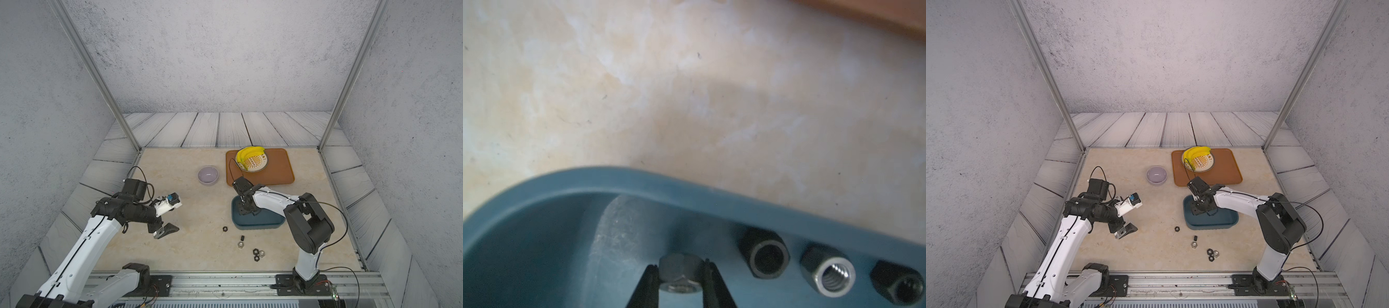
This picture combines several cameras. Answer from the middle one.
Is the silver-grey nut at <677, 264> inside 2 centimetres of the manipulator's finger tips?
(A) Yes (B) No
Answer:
A
